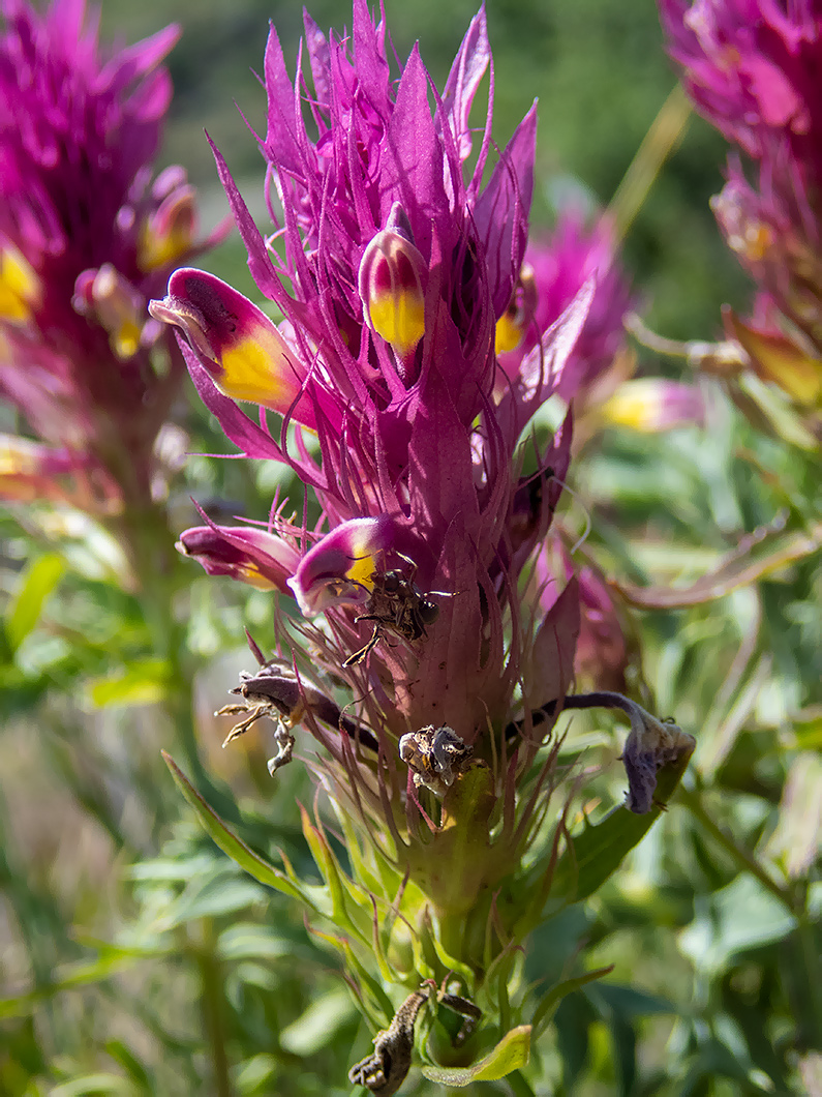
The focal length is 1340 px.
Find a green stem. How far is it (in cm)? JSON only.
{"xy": [736, 849], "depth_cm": 13.2}
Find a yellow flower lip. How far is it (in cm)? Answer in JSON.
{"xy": [235, 344], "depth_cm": 9.5}
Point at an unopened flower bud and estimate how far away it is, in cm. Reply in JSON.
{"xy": [395, 286], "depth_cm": 8.9}
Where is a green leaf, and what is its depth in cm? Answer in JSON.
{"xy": [237, 842], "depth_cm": 10.2}
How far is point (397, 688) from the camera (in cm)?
9.9
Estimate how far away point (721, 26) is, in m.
0.148
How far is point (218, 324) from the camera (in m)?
0.094
